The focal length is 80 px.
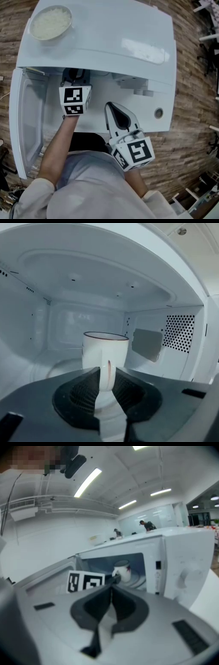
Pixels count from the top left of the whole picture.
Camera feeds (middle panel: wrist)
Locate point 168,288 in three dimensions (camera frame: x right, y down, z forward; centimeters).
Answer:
(7.2, -5.2, 8.0)

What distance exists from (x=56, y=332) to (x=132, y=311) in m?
0.273

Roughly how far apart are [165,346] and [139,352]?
8.7 centimetres

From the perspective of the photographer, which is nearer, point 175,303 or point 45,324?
point 175,303

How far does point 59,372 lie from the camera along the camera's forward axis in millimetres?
153

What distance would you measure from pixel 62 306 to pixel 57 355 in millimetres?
162

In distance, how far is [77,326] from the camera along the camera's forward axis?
0.916 feet

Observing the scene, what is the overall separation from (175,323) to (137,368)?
0.522 ft

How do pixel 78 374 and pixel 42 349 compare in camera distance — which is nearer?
pixel 78 374

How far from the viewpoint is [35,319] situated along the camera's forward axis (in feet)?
0.568

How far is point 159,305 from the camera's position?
15.7 centimetres

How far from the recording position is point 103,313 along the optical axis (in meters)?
0.302

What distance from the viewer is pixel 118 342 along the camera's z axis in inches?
4.41

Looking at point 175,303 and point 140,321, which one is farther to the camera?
point 140,321

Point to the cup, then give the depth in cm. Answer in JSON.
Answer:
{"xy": [104, 348], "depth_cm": 10.8}

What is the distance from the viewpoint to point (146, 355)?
203 millimetres

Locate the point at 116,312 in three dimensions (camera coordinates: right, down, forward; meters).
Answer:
(0.029, -0.078, 0.317)

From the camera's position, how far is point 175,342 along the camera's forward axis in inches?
5.21
